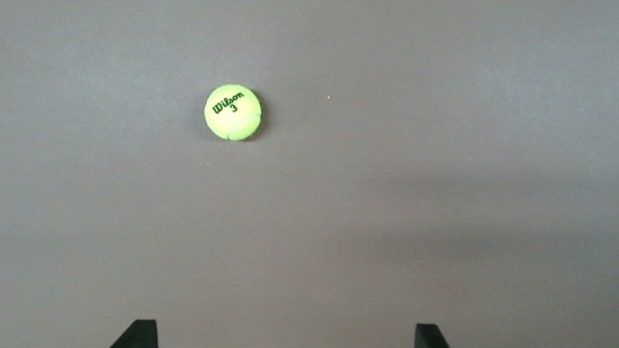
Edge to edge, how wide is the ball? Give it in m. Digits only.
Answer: 0.067
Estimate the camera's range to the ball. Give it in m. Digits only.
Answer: 0.514
